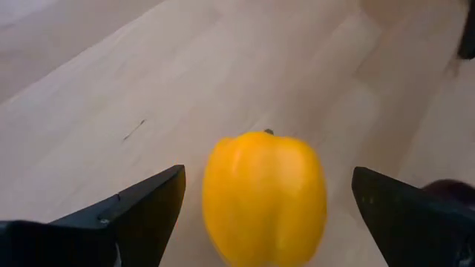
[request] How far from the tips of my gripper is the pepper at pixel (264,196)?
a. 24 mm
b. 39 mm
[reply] a
